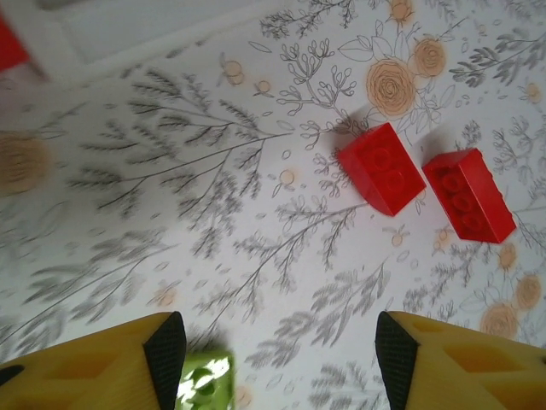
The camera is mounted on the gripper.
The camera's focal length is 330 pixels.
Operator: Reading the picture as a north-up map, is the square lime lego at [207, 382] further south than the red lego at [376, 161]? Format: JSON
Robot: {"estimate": "yes"}
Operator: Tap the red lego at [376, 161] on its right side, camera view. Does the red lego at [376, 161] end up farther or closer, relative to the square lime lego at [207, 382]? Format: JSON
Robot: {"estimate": "closer"}
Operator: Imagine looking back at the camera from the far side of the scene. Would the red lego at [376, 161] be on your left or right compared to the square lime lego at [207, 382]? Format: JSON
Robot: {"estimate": "left"}
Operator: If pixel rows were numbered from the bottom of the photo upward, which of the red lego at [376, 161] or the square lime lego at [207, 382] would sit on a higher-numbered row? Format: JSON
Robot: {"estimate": "the red lego"}
